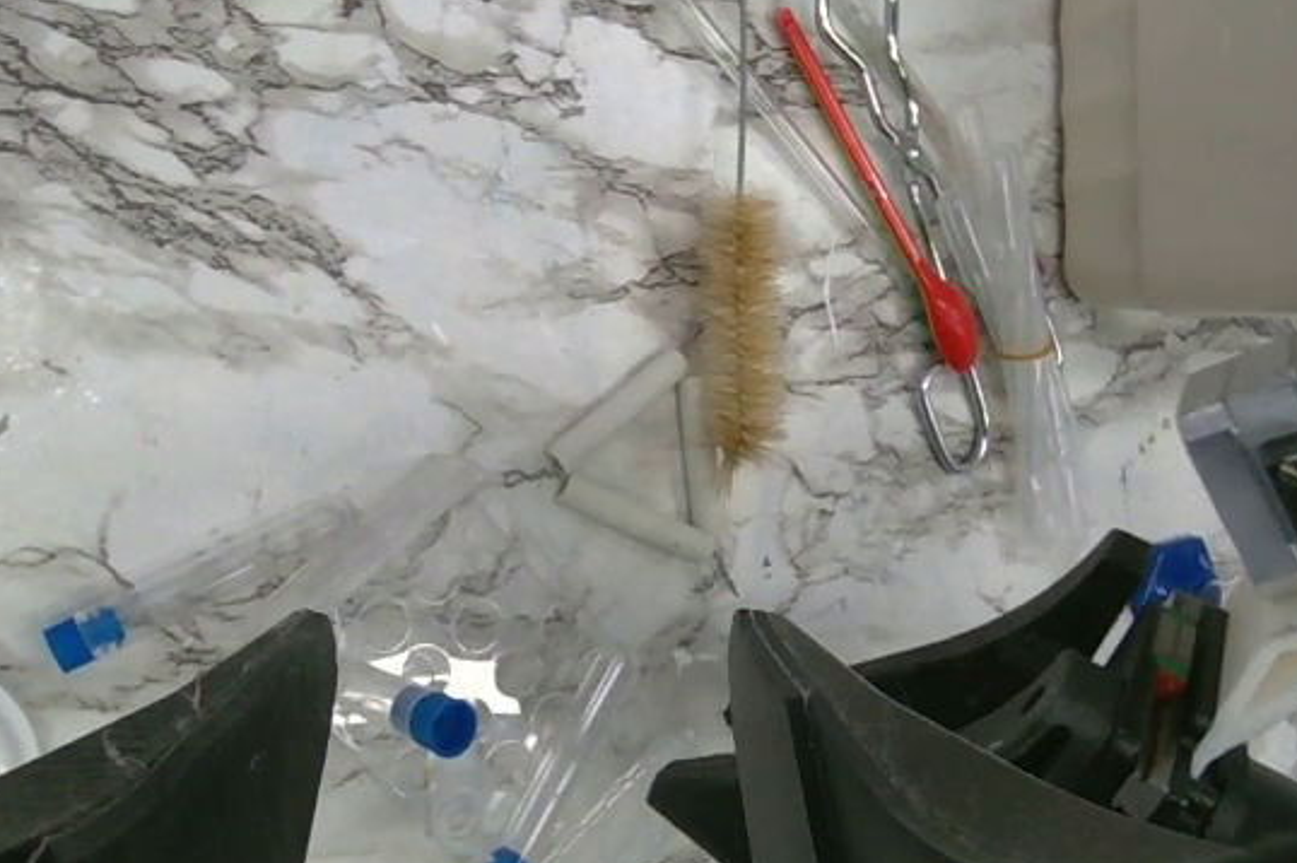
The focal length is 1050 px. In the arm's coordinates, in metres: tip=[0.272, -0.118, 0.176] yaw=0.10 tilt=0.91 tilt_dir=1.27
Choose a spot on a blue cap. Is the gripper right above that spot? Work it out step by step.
Blue cap: pixel (85, 635)
Going straight down, the gripper lands at: (295, 537)
Gap right in the picture ≈ -0.054 m
Gap up in the picture ≈ -0.022 m
Picture right, in the arm's axes = (cos(yaw), sin(yaw)) = (cos(0.10), sin(0.10)) = (0.995, 0.100)
Picture up, in the arm's axes = (-sin(yaw), cos(yaw)) = (-0.100, 0.995)
Move = gap right × picture right + gap up × picture up = -0.054 × (0.995, 0.100) + (-0.022) × (-0.100, 0.995) = (-0.052, -0.027) m
New position = tip + move = (0.272, -0.118) + (-0.052, -0.027) = (0.220, -0.145) m
Distance to move = √((-0.052)² + (-0.027)²) = 0.059 m
Lined up (within 0.02 m)? 0.059 ≥ 0.02, so no
